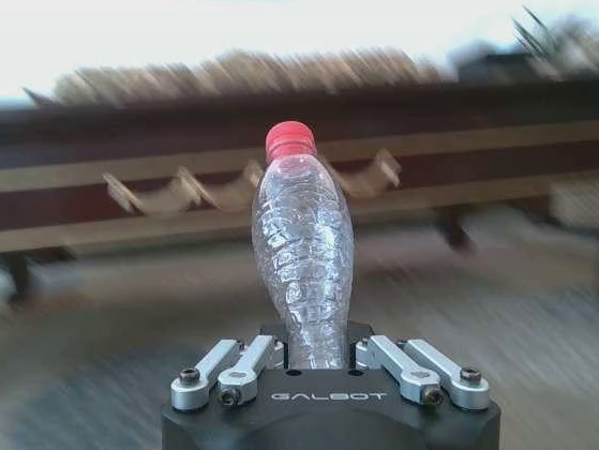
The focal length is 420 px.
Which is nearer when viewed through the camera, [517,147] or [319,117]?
[319,117]

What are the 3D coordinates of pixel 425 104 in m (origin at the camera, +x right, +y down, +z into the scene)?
(0.208, -0.199, 0.699)

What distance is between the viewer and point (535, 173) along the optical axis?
0.79 m

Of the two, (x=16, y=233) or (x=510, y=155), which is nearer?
(x=16, y=233)

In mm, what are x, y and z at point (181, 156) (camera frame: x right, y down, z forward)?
(-181, -104, 644)

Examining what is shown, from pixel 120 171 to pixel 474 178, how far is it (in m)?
0.60

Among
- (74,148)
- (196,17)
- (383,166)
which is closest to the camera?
(74,148)

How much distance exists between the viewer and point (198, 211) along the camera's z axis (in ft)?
2.20

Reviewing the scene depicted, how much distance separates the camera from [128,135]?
62.1 centimetres

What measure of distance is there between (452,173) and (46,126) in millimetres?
655

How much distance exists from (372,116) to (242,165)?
224 millimetres

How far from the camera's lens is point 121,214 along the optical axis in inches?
25.58

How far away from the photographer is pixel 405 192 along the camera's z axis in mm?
742

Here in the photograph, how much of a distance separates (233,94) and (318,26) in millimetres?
1597

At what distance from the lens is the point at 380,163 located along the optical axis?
70.9cm

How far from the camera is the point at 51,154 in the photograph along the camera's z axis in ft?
2.00

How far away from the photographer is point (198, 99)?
616 millimetres
